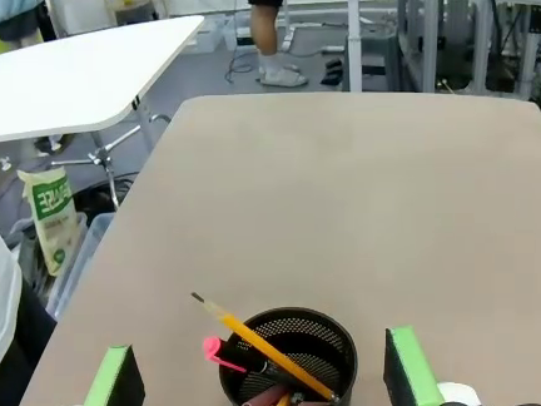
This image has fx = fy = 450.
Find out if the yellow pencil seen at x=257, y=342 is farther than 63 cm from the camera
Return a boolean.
False
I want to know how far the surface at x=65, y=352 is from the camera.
Approx. 39.1 cm
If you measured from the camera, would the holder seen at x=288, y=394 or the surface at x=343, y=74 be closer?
The holder seen at x=288, y=394
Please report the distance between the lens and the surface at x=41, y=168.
Approx. 239.0 cm
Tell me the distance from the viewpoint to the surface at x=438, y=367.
Approx. 34.5 cm
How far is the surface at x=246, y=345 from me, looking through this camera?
Approx. 27.7 cm
